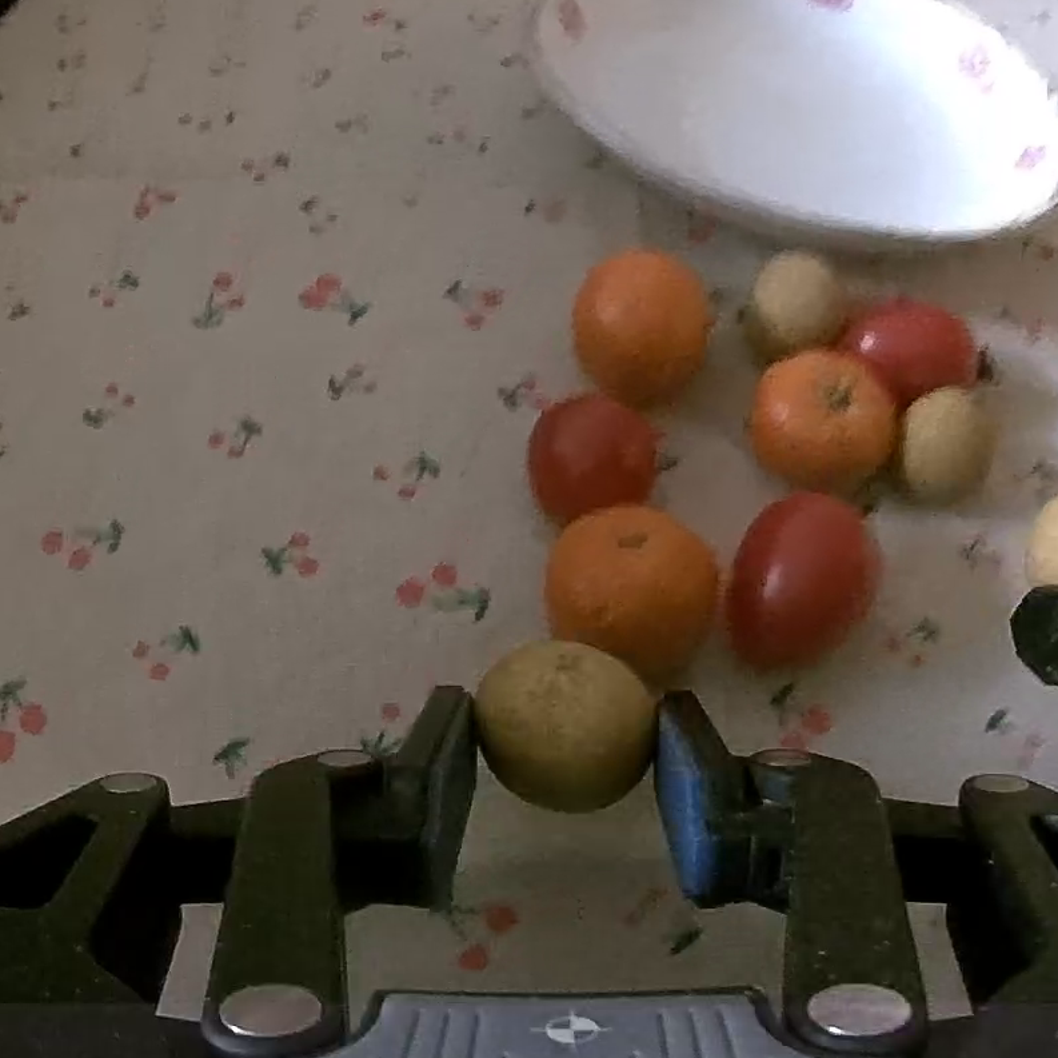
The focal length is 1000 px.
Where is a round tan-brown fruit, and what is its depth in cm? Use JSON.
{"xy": [566, 727], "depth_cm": 14.1}
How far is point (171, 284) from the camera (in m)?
0.248
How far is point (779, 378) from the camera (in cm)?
22.5
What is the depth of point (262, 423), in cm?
22.6
